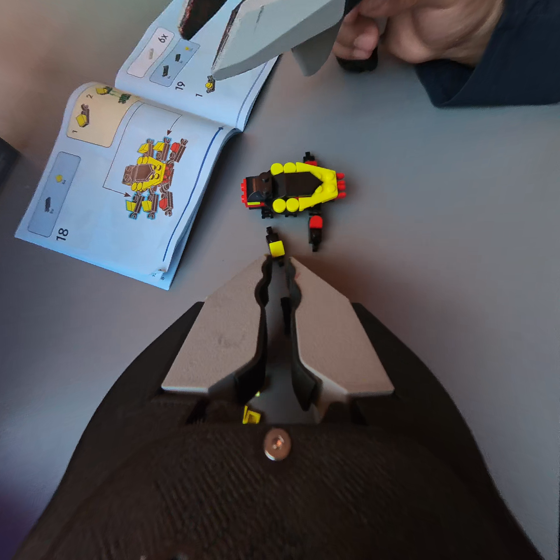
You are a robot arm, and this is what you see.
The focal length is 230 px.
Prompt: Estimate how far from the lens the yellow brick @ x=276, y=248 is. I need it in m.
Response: approximately 0.147 meters

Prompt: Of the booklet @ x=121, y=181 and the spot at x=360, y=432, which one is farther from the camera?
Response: the booklet @ x=121, y=181

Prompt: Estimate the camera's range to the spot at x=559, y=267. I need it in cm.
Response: approximately 16.7 centimeters

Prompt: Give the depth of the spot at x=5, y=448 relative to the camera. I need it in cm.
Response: approximately 12.2 centimeters

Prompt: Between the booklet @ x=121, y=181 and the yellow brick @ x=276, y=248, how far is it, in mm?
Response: approximately 106 millimeters

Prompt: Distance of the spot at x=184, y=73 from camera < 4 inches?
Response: no

